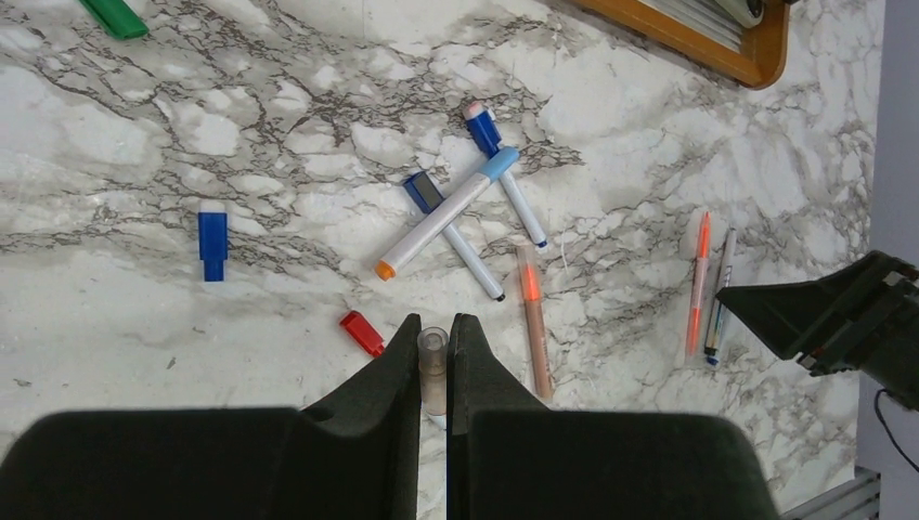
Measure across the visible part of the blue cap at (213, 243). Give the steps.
Physical span ≈ 3.4 cm
Edges: (212, 211), (215, 280)
Span in pixels = √((215 − 212)² + (280 − 211)²) = 69 px
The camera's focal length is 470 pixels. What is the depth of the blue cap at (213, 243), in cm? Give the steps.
Distance = focal length × physical span / span in pixels = 470 × 3.4 / 69 = 23.2 cm
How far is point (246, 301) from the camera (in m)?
0.249
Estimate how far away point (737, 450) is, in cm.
3.3
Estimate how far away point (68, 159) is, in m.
0.209
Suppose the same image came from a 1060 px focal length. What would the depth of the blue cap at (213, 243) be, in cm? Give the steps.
Distance = focal length × physical span / span in pixels = 1060 × 3.4 / 69 = 52.2 cm
